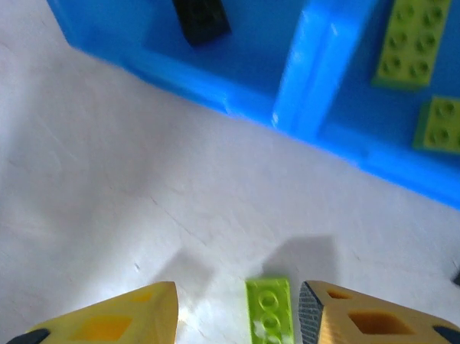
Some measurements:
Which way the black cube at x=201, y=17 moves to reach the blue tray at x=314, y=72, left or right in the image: right.
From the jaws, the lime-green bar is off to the right as seen in the photo.
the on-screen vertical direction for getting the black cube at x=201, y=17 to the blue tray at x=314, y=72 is down
